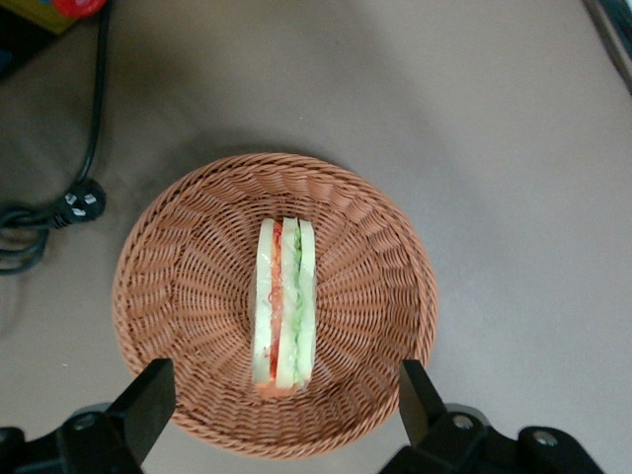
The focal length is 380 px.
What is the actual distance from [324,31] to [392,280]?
9.53 inches

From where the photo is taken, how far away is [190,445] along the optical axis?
430 millimetres

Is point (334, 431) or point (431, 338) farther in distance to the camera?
point (334, 431)

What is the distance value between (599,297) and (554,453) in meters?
0.394

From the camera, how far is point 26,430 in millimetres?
424

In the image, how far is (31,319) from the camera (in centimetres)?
39.9

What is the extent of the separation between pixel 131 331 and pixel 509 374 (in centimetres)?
39.2

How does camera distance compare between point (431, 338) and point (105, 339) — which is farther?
point (105, 339)

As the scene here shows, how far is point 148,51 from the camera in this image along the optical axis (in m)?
0.351

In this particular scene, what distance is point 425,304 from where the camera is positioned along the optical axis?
1.117 ft

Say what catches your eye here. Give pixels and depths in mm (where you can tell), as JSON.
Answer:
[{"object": "reddish-brown wicker basket", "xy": [189, 268], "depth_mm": 380}, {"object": "black cable", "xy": [59, 202]}, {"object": "sandwich", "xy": [284, 305], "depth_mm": 302}]

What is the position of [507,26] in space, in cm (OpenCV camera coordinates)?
(17.4, -19.9, 35.1)

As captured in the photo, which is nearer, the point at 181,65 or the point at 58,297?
the point at 181,65

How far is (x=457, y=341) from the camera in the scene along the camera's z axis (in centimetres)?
40.9

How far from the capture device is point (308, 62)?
1.165ft

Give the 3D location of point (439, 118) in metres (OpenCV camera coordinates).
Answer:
(0.116, -0.119, 0.366)

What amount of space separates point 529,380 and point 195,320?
366 mm

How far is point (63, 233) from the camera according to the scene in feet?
1.255
